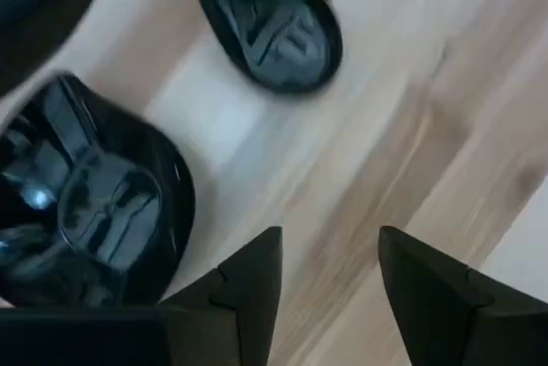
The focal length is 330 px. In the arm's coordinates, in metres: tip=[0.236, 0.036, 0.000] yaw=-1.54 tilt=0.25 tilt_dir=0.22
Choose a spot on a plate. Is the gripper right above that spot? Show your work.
Plate: at (77, 212)
Going straight down, the gripper lands at: (328, 211)
Gap right in the picture ≈ -0.108 m
Gap up in the picture ≈ 0.004 m
Picture right, in the arm's axes = (cos(yaw), sin(yaw)) = (cos(-1.54), sin(-1.54)) = (0.031, -1.000)
Picture up, in the arm's axes = (-sin(yaw), cos(yaw)) = (1.000, 0.031)
Move = gap right × picture right + gap up × picture up = -0.108 × (0.031, -1.000) + 0.004 × (1.000, 0.031) = (0.001, 0.108) m
Target = tip + move = (0.236, 0.036) + (0.001, 0.108) = (0.237, 0.144) m
Length of the move = √(0.001² + 0.108²) = 0.108 m
Lined up (within 0.02 m)? 0.108 ≥ 0.02, so no
